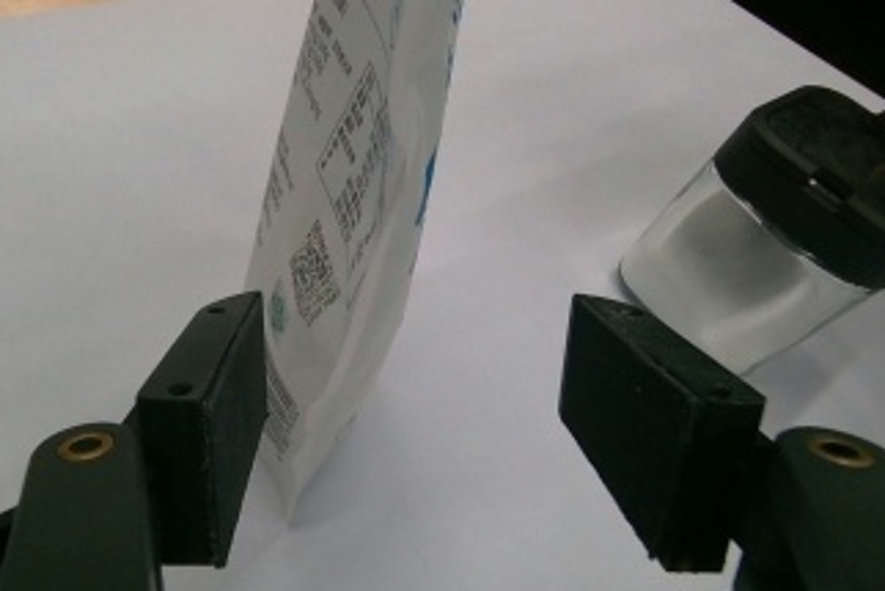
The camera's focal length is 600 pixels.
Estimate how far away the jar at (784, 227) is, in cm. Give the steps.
True size ≈ 7.2 cm
Opposite edges: (730, 137), (836, 314)
Size in pixels = sqrt((836 - 730)^2 + (314 - 137)^2) = 206 px
Distance = focal length * true size / size in pixels = 600 * 7.2 / 206 = 21.0 cm
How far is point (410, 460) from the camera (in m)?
0.193
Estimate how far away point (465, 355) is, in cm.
22.4
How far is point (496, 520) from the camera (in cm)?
18.8
